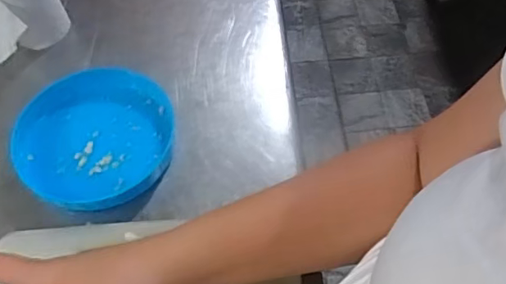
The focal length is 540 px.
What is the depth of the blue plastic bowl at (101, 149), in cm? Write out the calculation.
Edge pixels: (9, 141), (174, 141)
Real span ≈ 15.3 cm
Span in pixels = 174 − 9 = 165 px
Depth = focal length × real span / span in pixels = 540 × 15.3 / 165 = 50.1 cm
